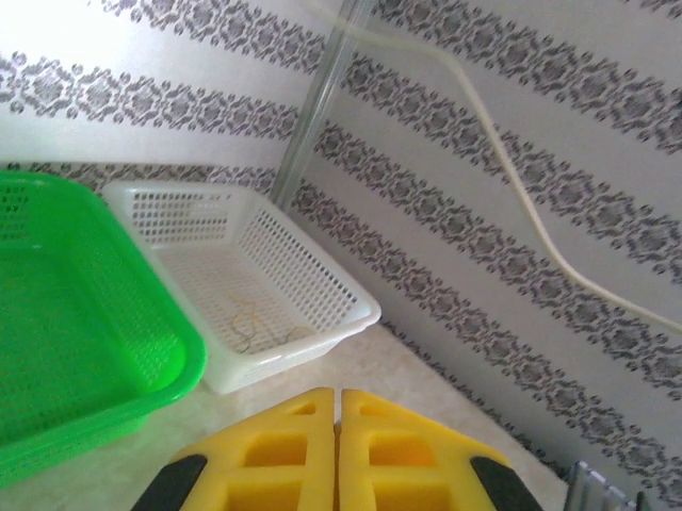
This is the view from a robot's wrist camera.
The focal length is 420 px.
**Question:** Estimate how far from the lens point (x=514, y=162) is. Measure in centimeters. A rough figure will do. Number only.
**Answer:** 64

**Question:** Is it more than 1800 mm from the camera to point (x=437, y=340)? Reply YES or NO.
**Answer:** NO

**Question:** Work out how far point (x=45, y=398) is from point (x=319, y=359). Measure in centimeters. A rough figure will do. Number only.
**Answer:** 33

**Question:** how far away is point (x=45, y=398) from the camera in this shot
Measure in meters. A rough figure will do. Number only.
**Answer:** 0.39

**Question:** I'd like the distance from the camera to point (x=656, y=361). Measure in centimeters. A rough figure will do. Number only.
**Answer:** 58

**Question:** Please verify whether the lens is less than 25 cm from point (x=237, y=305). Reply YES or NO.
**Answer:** NO

